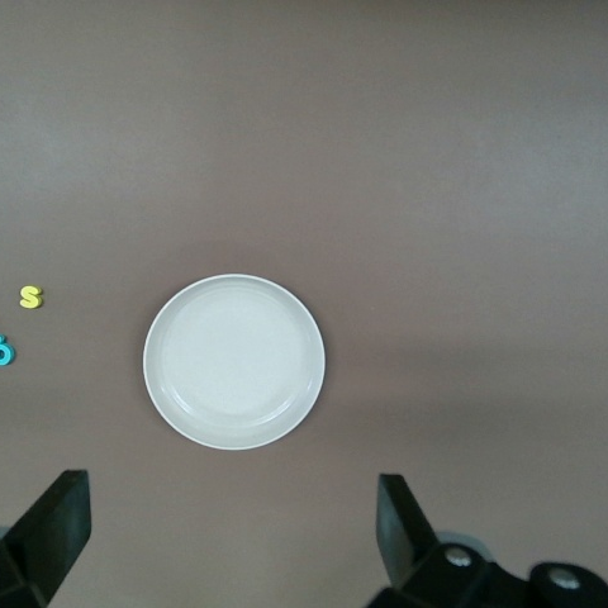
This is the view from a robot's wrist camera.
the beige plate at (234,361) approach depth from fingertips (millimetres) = 391
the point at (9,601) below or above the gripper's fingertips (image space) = below
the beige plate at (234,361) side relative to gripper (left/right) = left
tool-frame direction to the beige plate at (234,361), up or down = down
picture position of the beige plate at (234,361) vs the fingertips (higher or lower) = higher
